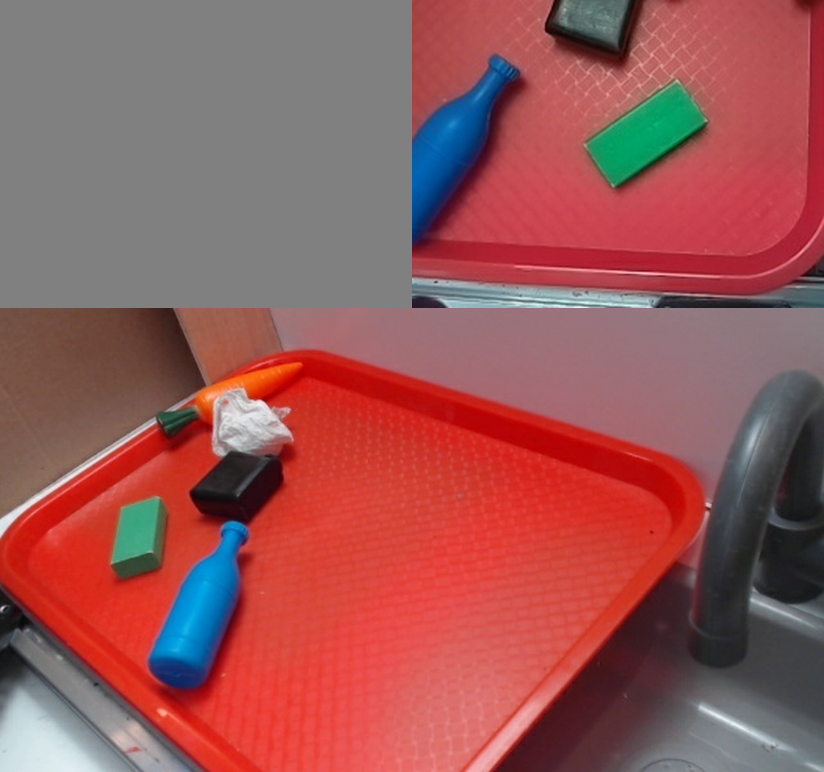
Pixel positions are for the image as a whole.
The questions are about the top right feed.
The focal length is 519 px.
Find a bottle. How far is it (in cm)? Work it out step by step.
Pixel: (441, 152)
Edges: (418, 132), (472, 169)
Size in pixels = √((472 - 418)² + (169 - 132)²) = 65 px
Physical size ≈ 3.3 cm
Distance = focal length × physical size / size in pixels = 519 × 3.3 / 65 = 26.3 cm
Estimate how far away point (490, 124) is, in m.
0.289
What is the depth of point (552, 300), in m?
0.279
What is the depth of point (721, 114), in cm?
28.6
